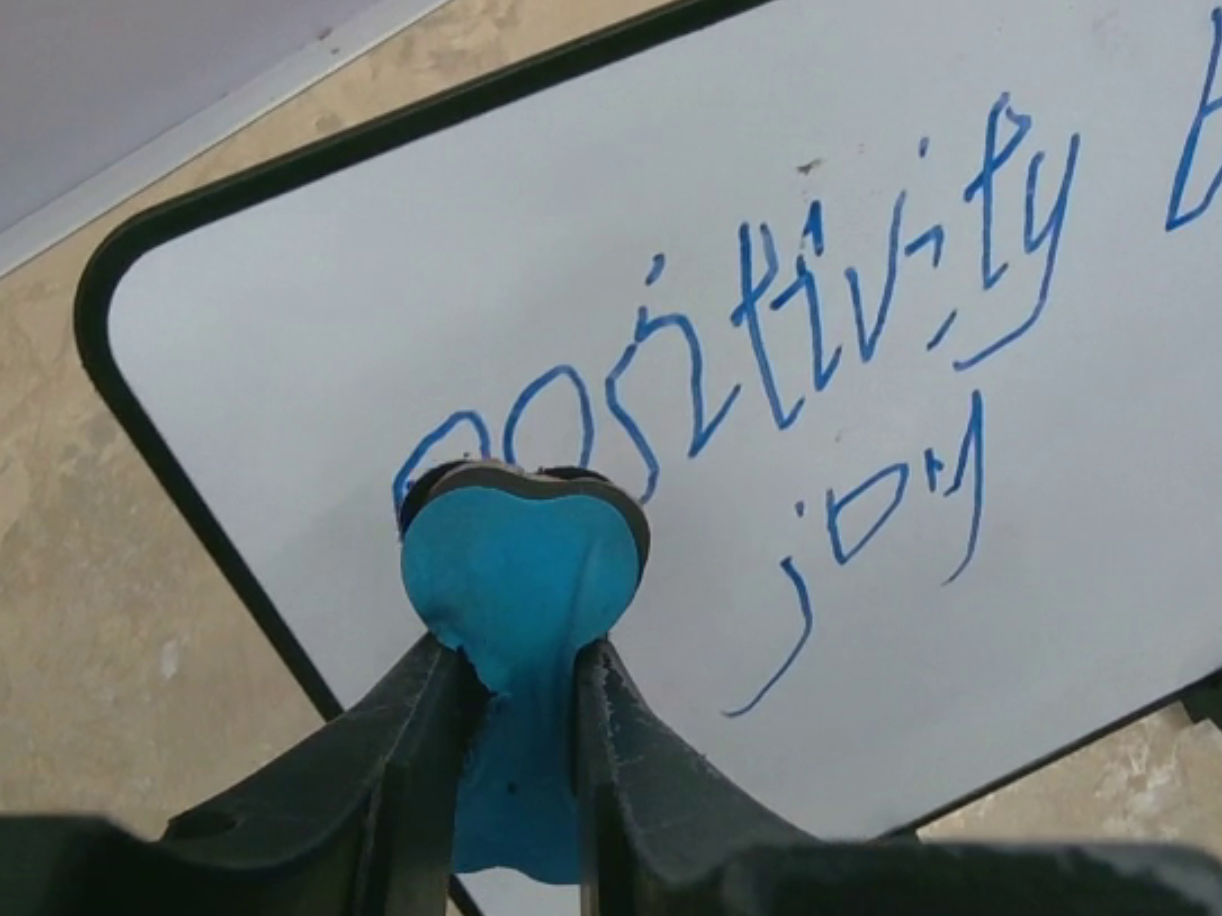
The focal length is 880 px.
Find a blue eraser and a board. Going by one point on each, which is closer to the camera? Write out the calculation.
Blue eraser: at (520, 577), depth: about 12.6 cm
Board: at (914, 527), depth: about 25.5 cm
Compare the depths: 12.6 < 25.5
Closer: blue eraser
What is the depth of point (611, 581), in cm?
12.7
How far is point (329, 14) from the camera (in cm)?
45.7
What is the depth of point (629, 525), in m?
0.13
